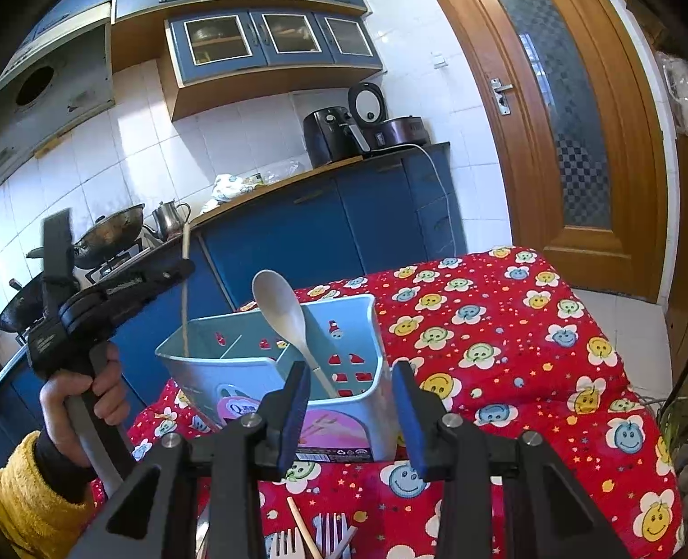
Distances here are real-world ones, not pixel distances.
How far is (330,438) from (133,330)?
64.5 centimetres

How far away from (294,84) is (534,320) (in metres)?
1.458

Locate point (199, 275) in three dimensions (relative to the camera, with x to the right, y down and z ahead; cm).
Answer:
(-37.7, -1.6, 65.4)

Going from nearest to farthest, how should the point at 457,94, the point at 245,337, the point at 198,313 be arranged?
the point at 245,337, the point at 198,313, the point at 457,94

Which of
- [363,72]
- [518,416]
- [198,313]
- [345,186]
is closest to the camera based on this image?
[518,416]

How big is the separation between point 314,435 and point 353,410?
0.136 feet

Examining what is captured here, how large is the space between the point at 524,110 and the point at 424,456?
4.446ft

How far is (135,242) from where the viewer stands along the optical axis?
734mm

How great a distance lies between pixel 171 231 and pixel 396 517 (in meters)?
1.113

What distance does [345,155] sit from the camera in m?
1.109

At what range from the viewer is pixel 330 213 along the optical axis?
887mm

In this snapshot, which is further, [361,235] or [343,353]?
[361,235]

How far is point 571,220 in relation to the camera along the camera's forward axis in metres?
0.927

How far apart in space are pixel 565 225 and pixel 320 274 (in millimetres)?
1125

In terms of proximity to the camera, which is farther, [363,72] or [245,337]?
[363,72]

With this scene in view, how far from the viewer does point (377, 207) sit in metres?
1.015

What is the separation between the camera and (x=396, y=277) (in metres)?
0.437

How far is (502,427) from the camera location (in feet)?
0.525

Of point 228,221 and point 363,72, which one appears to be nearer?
point 228,221

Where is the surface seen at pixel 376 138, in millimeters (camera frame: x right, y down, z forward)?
(157, -710, 1255)

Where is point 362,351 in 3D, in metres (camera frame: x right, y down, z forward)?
(0.014, 0.054, 0.202)

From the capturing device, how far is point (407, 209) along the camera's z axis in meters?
1.127

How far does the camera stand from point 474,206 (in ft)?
4.369
